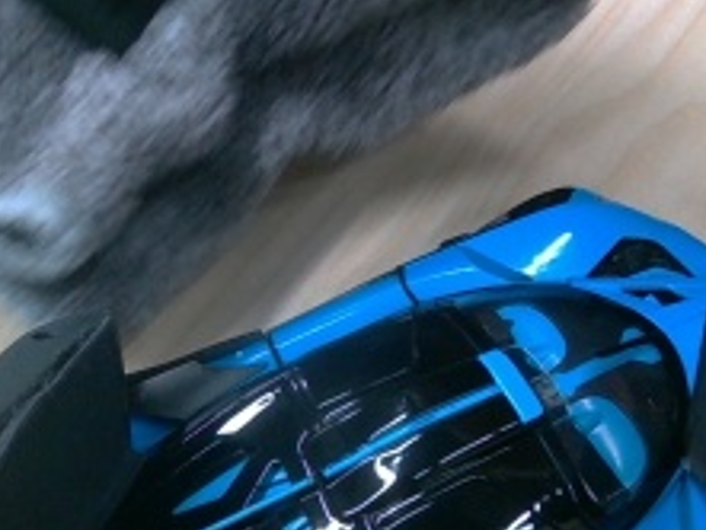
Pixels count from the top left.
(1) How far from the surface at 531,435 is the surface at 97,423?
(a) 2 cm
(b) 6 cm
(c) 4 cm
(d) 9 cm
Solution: b
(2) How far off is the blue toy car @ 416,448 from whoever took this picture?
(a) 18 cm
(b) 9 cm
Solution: b
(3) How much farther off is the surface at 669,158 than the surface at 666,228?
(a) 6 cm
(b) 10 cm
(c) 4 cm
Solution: a
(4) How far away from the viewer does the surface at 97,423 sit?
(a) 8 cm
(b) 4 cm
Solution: a
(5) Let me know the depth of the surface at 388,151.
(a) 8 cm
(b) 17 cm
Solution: b
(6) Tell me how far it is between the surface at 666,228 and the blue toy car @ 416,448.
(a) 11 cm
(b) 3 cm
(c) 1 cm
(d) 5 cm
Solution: d
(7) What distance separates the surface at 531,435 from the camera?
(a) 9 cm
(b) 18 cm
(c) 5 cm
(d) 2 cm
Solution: a
